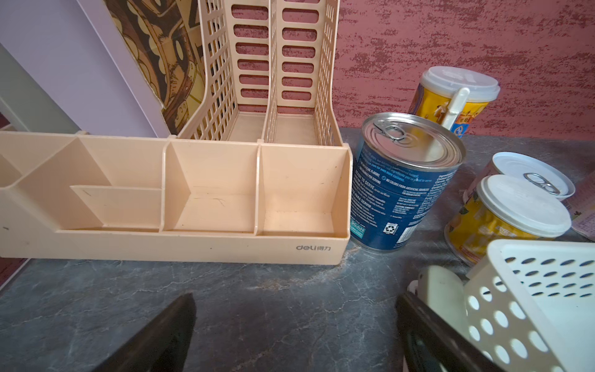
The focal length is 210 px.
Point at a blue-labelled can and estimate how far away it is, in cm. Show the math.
Pixel: (410, 154)
Opposite edges: (355, 155), (432, 205)
Apparent size = sqrt((432 - 355)^2 + (205 - 155)^2) = 92 px
True size: about 7.6 cm
Depth = focal length * true size / apparent size = 210 * 7.6 / 92 = 17.3 cm
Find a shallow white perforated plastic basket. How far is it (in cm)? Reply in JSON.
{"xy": [523, 291], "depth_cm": 12.4}
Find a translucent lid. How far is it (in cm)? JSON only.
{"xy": [443, 79], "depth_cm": 19.3}
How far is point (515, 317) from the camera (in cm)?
12.5
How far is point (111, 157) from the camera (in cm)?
19.4
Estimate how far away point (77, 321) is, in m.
0.17
